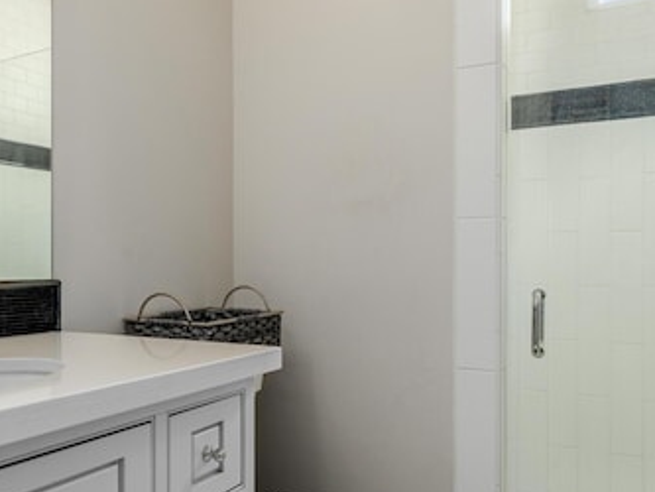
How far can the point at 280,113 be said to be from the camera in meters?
2.00

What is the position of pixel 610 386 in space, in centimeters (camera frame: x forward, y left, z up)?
(240, -96, -49)

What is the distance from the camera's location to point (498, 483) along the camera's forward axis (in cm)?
170

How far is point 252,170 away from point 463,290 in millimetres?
733

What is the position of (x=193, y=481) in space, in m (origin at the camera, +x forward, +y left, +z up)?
(0.94, 0.20, -0.35)

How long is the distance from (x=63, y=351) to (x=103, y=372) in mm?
288

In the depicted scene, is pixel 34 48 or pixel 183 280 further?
pixel 183 280

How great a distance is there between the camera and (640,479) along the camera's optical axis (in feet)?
7.72

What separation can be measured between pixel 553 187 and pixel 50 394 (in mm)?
2102

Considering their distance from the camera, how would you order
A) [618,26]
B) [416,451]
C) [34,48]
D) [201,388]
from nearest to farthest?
[201,388]
[34,48]
[416,451]
[618,26]

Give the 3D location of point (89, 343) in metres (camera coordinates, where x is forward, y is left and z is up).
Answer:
(1.18, 0.45, -0.18)

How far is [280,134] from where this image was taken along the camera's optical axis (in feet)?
6.55

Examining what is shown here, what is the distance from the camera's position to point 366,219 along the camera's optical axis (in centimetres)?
186

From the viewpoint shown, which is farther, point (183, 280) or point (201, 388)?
point (183, 280)

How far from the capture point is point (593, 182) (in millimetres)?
2406

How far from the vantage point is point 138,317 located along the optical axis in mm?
1564

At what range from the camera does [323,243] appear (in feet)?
6.28

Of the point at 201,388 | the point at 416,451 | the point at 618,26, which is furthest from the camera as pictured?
the point at 618,26

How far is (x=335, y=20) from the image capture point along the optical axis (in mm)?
1928

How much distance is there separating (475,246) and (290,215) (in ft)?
1.78

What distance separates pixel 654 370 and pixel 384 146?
1.27 meters

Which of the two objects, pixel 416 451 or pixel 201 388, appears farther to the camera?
pixel 416 451

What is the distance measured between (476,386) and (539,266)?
812 mm
